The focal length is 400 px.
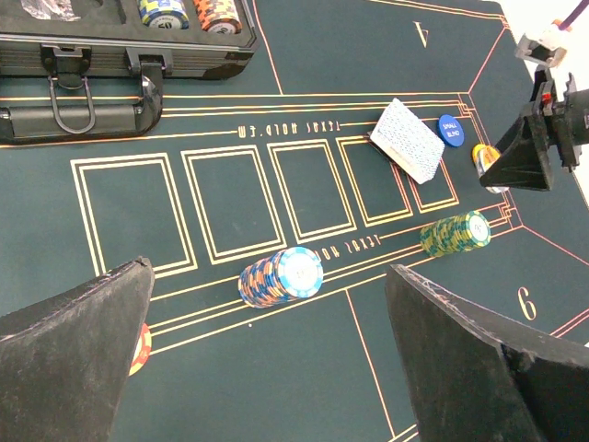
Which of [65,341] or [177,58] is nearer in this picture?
[65,341]

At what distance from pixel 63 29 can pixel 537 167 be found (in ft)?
1.541

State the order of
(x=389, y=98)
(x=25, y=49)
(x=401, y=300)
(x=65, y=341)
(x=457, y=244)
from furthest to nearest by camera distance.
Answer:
(x=389, y=98) > (x=457, y=244) > (x=25, y=49) > (x=401, y=300) > (x=65, y=341)

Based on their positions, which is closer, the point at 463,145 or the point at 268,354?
the point at 268,354

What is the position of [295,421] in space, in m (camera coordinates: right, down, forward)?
(0.001, 0.173, 0.340)

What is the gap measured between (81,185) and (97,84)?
94 mm

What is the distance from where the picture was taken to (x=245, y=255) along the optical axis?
0.362m

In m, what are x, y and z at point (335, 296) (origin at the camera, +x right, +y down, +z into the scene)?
(0.040, 0.075, 0.397)

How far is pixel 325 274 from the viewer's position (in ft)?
1.306

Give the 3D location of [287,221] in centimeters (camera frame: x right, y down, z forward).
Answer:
(-0.7, 0.1, 39.5)

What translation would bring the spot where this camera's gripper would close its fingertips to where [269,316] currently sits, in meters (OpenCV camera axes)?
(-0.012, 0.067, 0.207)

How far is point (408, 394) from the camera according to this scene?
405 mm

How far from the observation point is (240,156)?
0.390m

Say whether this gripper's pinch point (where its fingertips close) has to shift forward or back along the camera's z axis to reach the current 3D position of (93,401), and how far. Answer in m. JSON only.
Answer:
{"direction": "back", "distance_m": 0.043}

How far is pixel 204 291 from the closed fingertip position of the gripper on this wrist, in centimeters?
20.0

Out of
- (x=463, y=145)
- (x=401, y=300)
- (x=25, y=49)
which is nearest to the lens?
(x=401, y=300)

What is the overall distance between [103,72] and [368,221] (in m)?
0.298

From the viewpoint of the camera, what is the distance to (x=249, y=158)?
39.4cm

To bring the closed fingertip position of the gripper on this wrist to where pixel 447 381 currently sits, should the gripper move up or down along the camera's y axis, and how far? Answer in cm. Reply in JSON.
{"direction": "down", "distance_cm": 2.0}

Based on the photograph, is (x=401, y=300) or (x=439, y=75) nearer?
(x=401, y=300)

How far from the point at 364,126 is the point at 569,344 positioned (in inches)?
17.09

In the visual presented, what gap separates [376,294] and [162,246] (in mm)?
226

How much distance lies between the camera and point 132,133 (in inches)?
13.20

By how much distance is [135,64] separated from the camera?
311mm

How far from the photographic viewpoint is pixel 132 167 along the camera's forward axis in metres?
0.333

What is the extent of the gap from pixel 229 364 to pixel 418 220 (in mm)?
285

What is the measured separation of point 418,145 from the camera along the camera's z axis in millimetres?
482
